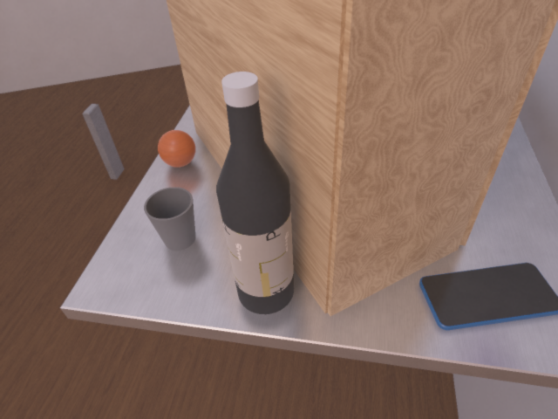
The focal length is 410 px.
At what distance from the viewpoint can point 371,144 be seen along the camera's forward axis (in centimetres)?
35.0

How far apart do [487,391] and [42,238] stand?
176.0 cm

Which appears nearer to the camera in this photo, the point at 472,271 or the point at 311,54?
the point at 311,54

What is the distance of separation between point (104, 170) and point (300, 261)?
1.854 meters

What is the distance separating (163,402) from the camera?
1251 millimetres

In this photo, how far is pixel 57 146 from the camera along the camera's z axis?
229.4 cm

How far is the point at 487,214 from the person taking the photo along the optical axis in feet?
2.060

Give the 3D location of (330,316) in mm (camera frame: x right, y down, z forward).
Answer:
(64, 135, 515)

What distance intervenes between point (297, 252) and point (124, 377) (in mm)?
1063

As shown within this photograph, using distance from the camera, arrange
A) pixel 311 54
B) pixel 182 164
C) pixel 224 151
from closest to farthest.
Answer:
1. pixel 311 54
2. pixel 224 151
3. pixel 182 164

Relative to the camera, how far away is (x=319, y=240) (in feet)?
1.457

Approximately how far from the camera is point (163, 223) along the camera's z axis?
553mm

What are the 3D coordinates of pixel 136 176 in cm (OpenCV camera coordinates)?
(-72.1, -16.5, 205.9)

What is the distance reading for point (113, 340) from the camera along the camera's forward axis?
141.2 cm

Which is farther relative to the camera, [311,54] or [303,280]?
[303,280]

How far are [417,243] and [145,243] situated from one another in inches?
15.47

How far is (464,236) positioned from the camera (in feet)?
1.871
